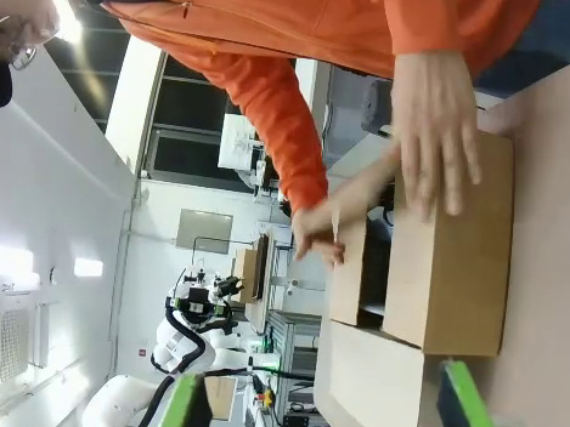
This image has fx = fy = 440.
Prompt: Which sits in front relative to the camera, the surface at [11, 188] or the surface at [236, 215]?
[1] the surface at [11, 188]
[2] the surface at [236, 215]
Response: [1]

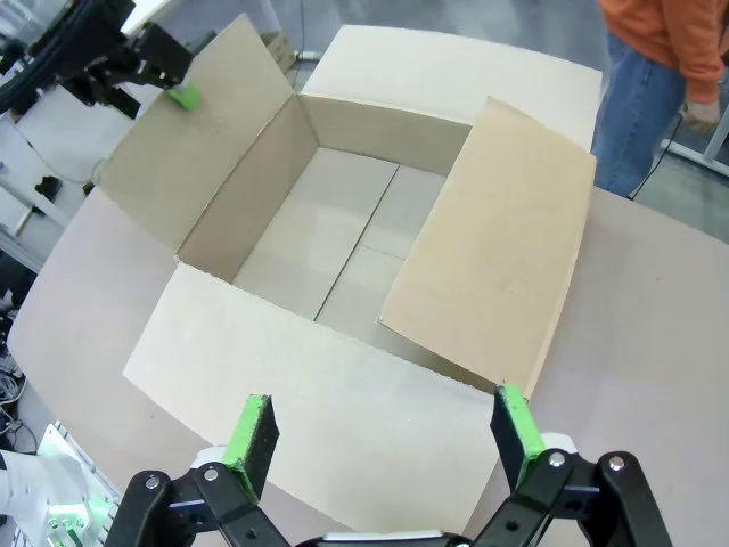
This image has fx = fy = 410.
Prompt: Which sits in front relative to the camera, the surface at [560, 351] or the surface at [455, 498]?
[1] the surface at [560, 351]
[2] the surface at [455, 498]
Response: [2]

